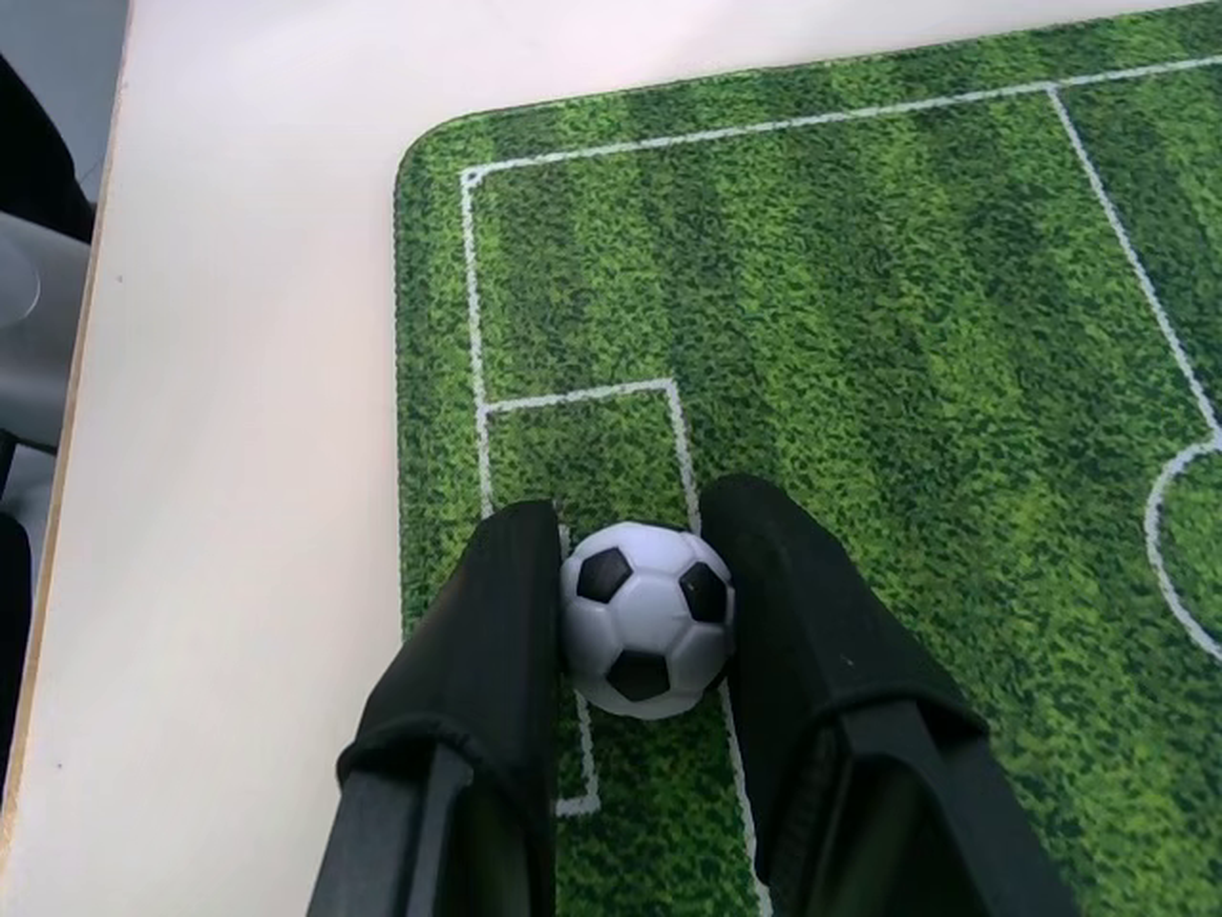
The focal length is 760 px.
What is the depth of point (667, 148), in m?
0.133
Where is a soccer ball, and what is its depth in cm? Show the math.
Pixel: (646, 610)
Endpoints: (643, 719), (650, 526)
Span in the image = √((650 − 643)² + (719 − 526)²) = 193 px
Physical span ≈ 2.1 cm
Distance from the camera = focal length × physical span / span in the image = 760 × 2.1 / 193 = 8.3 cm
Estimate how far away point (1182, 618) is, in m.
0.096
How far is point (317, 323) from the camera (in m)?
0.127
